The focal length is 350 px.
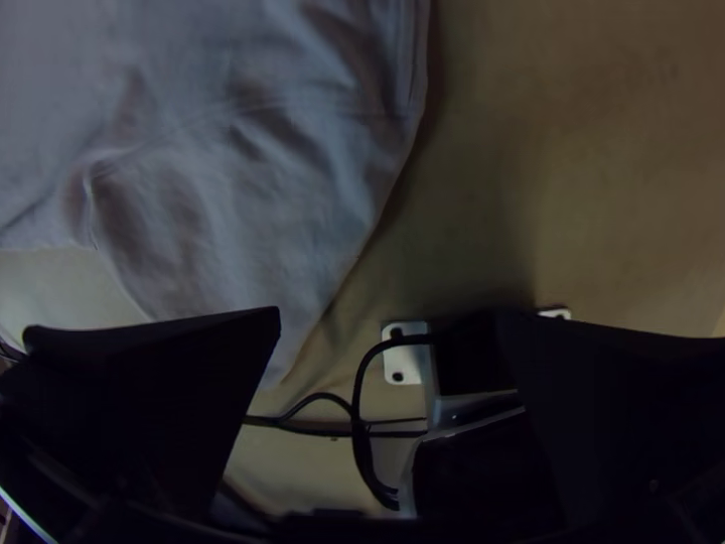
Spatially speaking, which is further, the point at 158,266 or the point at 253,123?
the point at 158,266

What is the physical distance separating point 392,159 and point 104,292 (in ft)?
0.749

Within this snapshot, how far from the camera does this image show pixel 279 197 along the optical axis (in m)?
0.153

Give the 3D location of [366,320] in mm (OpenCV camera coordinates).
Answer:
(2, 28, 196)

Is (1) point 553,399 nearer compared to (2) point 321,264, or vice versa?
(1) point 553,399

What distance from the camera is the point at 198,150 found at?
0.474 ft

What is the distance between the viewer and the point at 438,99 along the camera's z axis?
0.422ft

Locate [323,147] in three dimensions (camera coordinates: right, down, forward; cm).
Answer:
(-1.7, -5.2, 13.9)

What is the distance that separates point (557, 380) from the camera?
7.2 centimetres

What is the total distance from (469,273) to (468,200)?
41 mm

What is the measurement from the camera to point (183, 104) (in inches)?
5.24

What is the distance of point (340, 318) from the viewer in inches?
7.73

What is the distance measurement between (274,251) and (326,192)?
0.042m

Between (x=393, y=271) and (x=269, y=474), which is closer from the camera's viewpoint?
(x=393, y=271)

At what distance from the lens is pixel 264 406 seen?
256 millimetres

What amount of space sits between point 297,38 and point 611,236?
18.9 centimetres

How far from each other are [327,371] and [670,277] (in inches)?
9.73

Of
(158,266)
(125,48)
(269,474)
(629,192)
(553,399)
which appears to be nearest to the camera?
(553,399)

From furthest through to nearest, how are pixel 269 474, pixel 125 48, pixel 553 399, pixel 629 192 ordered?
pixel 269 474
pixel 629 192
pixel 125 48
pixel 553 399

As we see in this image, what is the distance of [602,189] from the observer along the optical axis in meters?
0.143

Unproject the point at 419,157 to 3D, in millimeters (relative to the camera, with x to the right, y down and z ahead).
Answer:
(25, -50, 143)

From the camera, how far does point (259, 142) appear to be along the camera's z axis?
14.1cm

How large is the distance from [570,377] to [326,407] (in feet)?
0.703
